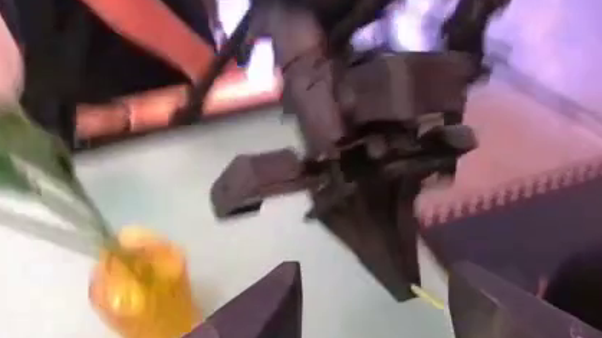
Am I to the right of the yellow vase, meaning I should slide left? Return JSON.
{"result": true}
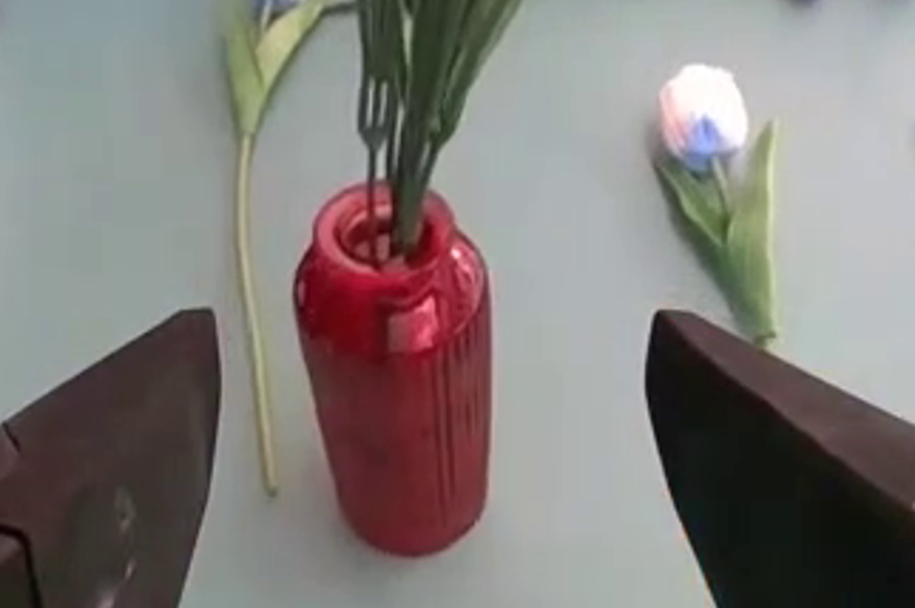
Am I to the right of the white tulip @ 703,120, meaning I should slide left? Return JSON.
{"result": false}
